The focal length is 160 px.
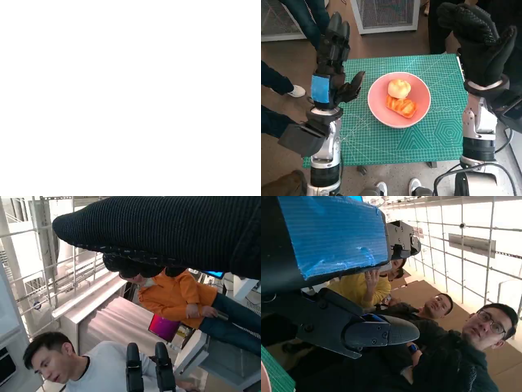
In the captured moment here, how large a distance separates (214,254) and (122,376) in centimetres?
67.3

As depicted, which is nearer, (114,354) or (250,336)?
(114,354)

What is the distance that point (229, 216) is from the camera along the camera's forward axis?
5.6 centimetres

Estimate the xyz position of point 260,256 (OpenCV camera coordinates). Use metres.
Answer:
(0.043, -0.012, 0.054)

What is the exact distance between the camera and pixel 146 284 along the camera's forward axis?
1.194 metres

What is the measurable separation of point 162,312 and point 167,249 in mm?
1197

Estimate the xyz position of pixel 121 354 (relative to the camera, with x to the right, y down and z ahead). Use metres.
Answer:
(-0.040, 0.279, 0.748)

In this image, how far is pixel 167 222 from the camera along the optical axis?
66mm

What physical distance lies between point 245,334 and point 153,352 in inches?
65.42

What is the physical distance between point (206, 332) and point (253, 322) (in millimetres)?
303

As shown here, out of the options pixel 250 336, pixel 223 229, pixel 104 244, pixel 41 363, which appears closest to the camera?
pixel 223 229

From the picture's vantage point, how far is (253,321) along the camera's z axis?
109.3cm

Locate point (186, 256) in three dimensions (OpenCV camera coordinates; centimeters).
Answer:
(2.3, -1.5, 6.8)

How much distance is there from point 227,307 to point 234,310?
0.152 feet

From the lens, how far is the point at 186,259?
2.73 inches

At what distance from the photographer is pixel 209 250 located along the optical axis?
63 millimetres

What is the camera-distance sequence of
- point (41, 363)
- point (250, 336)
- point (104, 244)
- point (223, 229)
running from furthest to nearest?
1. point (250, 336)
2. point (41, 363)
3. point (104, 244)
4. point (223, 229)

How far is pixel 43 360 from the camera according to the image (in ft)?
1.900

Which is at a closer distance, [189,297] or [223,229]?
[223,229]

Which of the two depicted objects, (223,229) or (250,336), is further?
(250,336)

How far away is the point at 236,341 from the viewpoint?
106.9 cm

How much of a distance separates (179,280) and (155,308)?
0.911ft

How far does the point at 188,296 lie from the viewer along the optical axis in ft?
3.649
